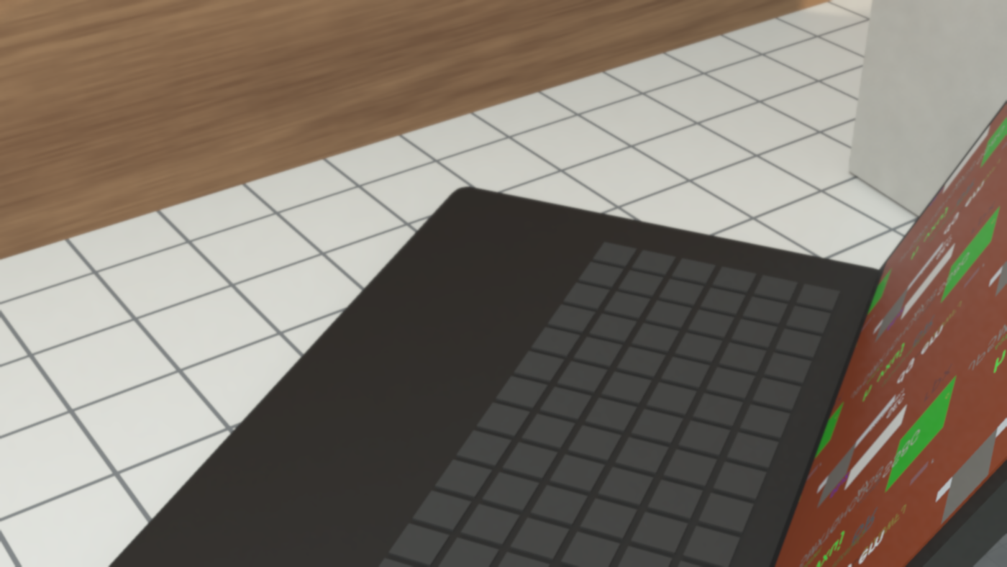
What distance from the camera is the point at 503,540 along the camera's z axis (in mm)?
498

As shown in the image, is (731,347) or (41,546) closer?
(41,546)

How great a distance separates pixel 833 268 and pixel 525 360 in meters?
0.159

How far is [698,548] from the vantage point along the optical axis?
0.494 m

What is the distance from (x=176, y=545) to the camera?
0.498 m

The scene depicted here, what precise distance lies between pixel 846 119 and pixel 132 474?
0.458 m

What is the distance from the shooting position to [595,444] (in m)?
0.542

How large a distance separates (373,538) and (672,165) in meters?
0.334

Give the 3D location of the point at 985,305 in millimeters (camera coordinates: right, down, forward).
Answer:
(138, 6, 407)

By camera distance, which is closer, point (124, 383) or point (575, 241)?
point (124, 383)

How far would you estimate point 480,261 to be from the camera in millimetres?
655

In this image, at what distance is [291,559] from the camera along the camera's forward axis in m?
0.492

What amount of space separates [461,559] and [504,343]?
13.1 centimetres

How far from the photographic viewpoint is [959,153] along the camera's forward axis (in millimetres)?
674

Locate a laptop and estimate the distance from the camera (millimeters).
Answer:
(631, 402), 565 millimeters

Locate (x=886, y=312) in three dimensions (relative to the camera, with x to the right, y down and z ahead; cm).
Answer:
(15.1, 1.1, 55.9)

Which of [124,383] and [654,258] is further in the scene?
[654,258]

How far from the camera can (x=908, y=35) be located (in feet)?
2.244
